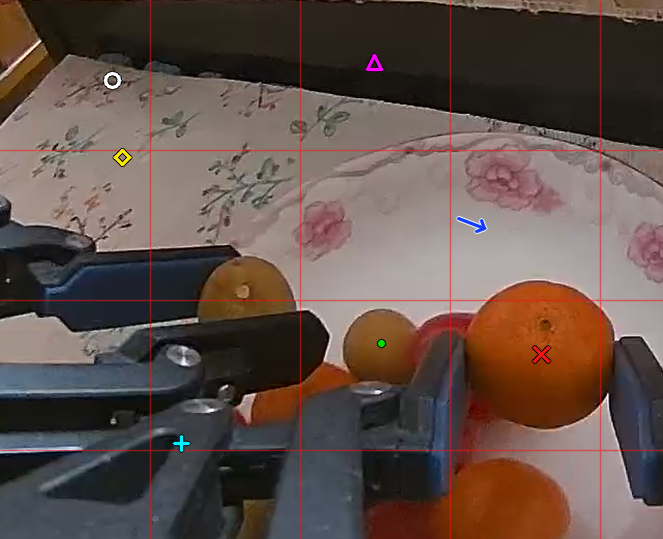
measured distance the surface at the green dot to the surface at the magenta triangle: 5.8 inches
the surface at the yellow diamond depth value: 14.8 inches
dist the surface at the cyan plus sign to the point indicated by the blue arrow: 7.0 inches
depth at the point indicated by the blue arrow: 9.9 inches
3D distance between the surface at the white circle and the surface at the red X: 14.0 inches
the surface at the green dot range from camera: 8.7 inches
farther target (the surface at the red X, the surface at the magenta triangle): the surface at the magenta triangle
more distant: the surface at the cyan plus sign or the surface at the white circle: the surface at the white circle
